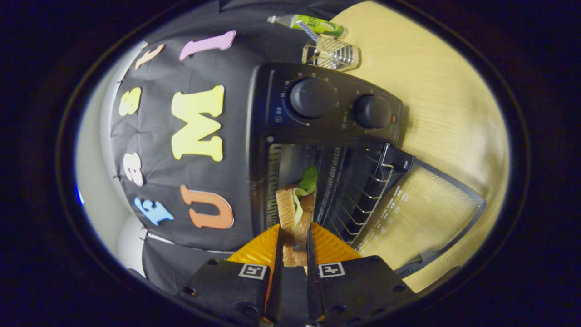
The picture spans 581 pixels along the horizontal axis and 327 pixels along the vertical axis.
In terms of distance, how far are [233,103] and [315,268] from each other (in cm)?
62.4

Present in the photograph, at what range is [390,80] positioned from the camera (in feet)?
0.523

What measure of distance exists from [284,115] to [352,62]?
0.916ft

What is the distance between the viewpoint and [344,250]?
0.081 m

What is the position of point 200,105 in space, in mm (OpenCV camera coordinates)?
(-416, -305, 490)

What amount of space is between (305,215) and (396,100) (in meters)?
0.183

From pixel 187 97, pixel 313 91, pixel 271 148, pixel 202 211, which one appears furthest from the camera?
pixel 202 211

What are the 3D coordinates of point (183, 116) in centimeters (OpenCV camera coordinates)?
(-51.9, -26.6, 49.3)

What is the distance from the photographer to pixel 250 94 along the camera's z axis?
0.321 ft

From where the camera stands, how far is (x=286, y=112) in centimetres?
10.9

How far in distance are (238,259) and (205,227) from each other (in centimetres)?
83.7

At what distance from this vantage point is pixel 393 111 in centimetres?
13.2

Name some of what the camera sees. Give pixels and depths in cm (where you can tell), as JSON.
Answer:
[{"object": "crinkled green lettuce leaf", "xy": [308, 179]}, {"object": "pale wood-grain table", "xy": [445, 104]}, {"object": "toaster oven", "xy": [327, 113]}, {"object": "glass door", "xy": [417, 213]}, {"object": "sandwich", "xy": [296, 213], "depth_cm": 12.7}, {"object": "green tube", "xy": [317, 25]}]

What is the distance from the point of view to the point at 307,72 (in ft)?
0.315

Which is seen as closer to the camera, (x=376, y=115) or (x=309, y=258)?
(x=309, y=258)

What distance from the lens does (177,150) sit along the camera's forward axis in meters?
0.536

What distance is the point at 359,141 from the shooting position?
13.7 centimetres

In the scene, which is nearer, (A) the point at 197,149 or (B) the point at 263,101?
(B) the point at 263,101
